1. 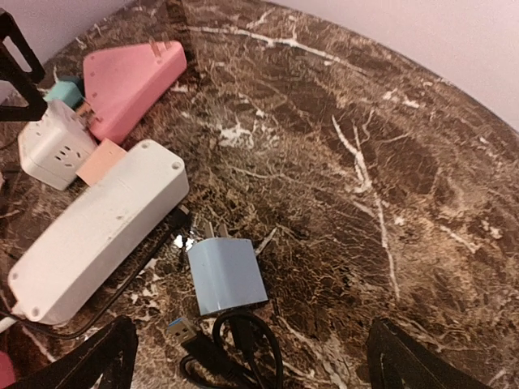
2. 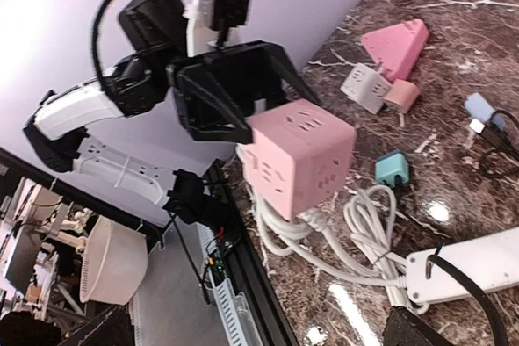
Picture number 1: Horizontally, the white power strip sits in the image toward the left.
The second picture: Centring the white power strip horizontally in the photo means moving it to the left.
